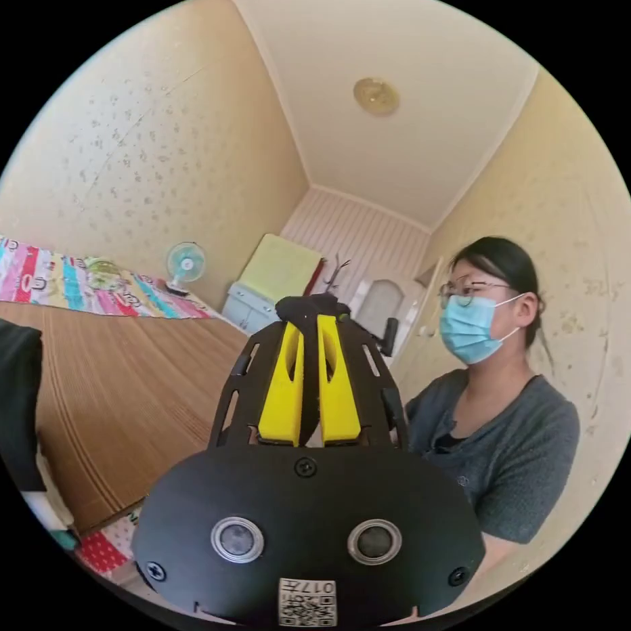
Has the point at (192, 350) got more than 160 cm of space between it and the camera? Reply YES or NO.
NO

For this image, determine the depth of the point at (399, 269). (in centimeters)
Its depth is about 284.4 cm.

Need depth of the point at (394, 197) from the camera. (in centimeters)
Maybe 253.8 cm.

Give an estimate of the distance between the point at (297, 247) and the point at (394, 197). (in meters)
They're about 1.750 m apart.

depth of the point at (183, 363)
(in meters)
0.757 m.

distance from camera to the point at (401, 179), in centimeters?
The depth is 211.1 cm.

